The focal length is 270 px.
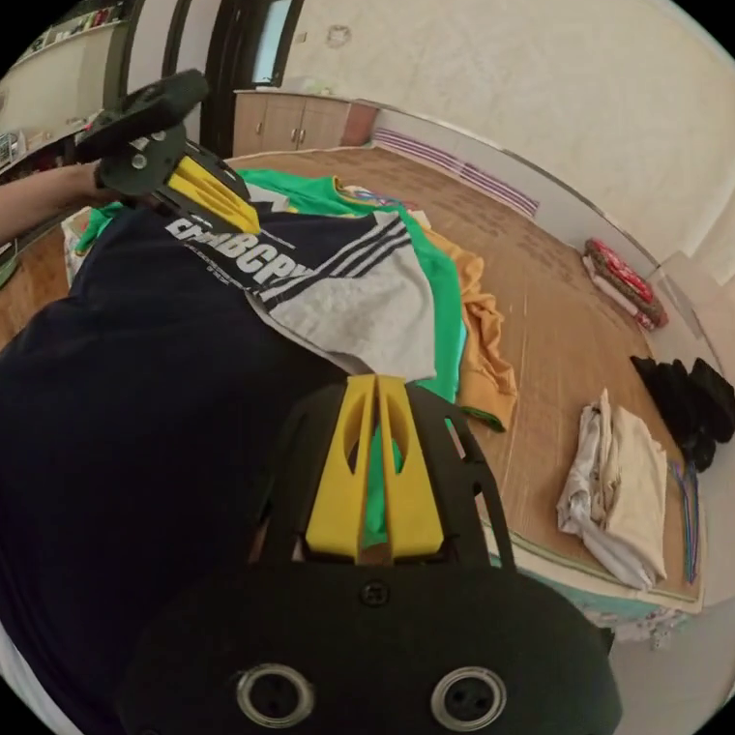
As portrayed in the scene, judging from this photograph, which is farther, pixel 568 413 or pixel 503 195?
pixel 503 195

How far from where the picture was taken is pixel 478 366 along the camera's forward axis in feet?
1.27

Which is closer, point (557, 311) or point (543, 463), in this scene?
point (543, 463)

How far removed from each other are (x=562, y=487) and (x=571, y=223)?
1945 millimetres

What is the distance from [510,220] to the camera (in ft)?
4.30

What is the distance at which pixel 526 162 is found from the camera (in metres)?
1.35

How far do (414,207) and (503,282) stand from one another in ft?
1.17

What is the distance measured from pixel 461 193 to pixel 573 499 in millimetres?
1620

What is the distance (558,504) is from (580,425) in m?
0.21

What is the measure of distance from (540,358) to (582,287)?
885mm

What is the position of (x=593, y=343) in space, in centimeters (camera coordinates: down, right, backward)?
(-8.5, 72.0, -69.0)

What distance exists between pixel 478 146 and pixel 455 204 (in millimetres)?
879

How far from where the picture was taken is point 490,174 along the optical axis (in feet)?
4.96

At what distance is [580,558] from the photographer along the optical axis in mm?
272

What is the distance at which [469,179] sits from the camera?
5.232ft

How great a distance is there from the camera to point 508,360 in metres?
0.49

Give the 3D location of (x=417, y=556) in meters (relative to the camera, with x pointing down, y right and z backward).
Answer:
(0.046, 0.012, -0.056)

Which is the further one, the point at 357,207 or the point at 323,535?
the point at 357,207

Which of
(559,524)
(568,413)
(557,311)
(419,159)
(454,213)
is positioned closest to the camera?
(559,524)

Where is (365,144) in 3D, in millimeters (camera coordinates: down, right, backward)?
(-1687, -22, -1673)

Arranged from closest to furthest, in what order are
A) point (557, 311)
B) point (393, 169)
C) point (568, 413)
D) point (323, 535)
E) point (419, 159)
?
1. point (323, 535)
2. point (568, 413)
3. point (557, 311)
4. point (393, 169)
5. point (419, 159)

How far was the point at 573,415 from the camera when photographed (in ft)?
1.49

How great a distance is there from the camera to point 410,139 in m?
1.61
